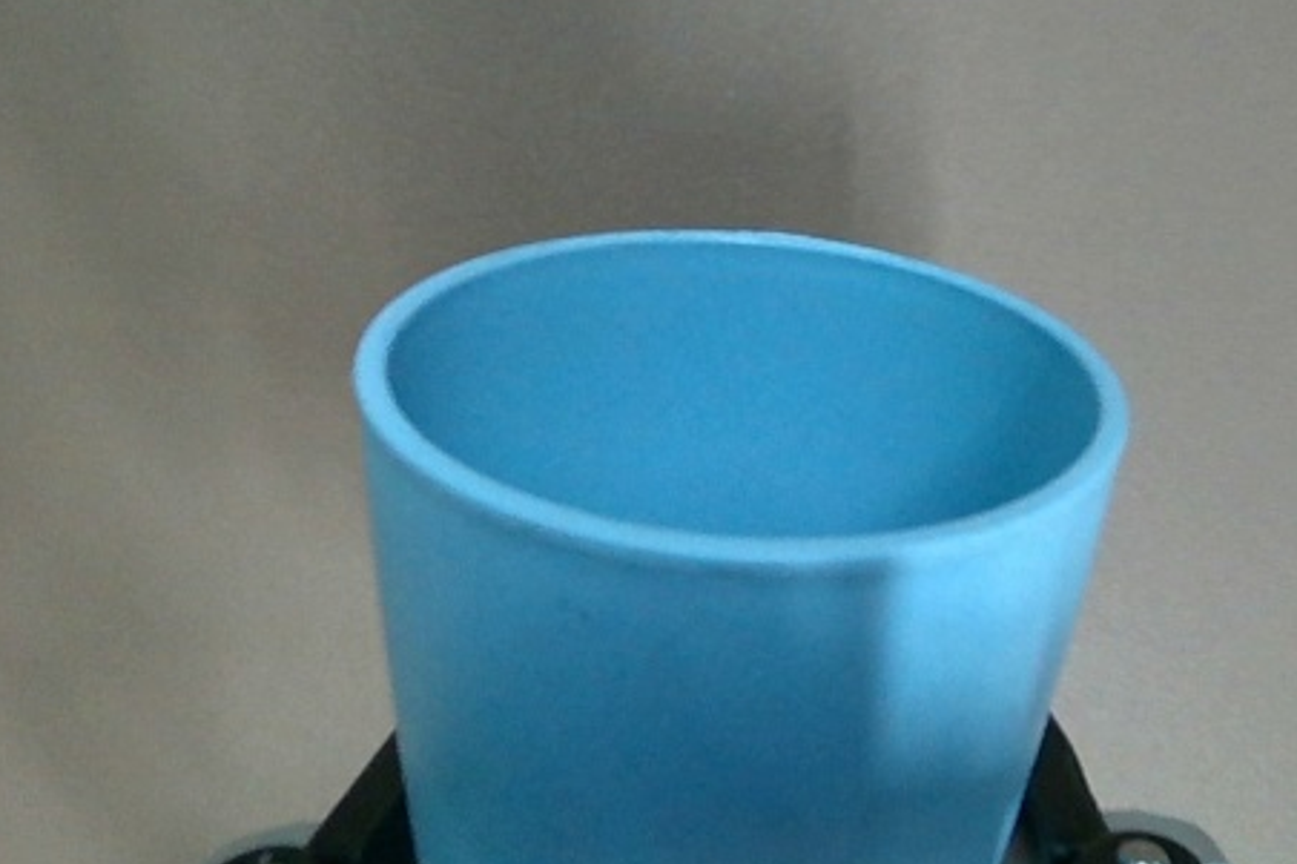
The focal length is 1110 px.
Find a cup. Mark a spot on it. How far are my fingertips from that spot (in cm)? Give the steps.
Where the fingertips would meet: at (731, 739), depth ≈ 16.4 cm
Cup: at (736, 509), depth ≈ 15.5 cm
Ahead = object depth - fingertip depth = 15.5 - 16.4 = -0.9 cm
Right of the fingertips ≈ 0.1 cm
Down from the fingertips ≈ -3.5 cm
Total distance = √(ahead² + right² + down²) = √((-0.9)² + 0.1² + (-3.5)²) = 3.6 cm
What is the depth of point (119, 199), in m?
0.18
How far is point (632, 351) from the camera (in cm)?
14.4
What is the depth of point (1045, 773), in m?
0.13
